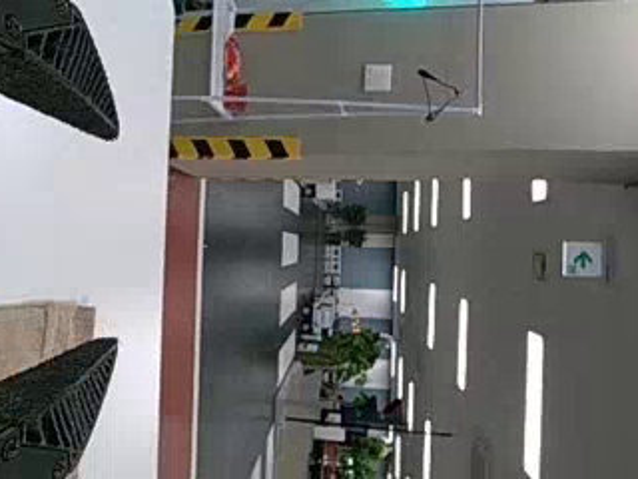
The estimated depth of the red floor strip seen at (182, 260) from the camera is 274 cm.
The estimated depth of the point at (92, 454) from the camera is 43 cm.
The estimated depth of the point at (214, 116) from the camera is 209 cm.
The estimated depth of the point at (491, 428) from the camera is 507 cm.
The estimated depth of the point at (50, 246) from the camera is 36 cm.
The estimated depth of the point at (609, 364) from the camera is 287 cm.
